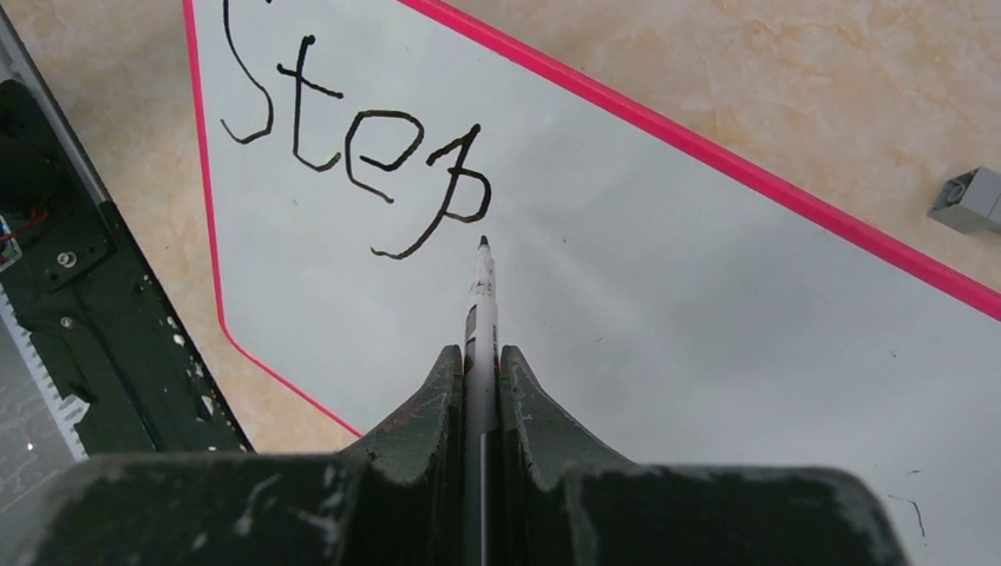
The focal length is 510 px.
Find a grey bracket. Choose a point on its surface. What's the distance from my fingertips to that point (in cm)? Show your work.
Where the fingertips would meet: pixel (488, 357), depth ≈ 14.9 cm
Grey bracket: pixel (968, 203), depth ≈ 34.6 cm
Forward = object depth - fingertip depth = 34.6 - 14.9 = 19.7 cm
Right of the fingertips ≈ 32.4 cm
Down from the fingertips ≈ -7.8 cm
Straight-line distance = √(forward² + right² + down²) = √(19.7² + 32.4² + (-7.8)²) = 38.7 cm
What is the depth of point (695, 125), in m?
0.402
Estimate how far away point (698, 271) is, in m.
0.185
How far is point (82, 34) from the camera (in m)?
0.473
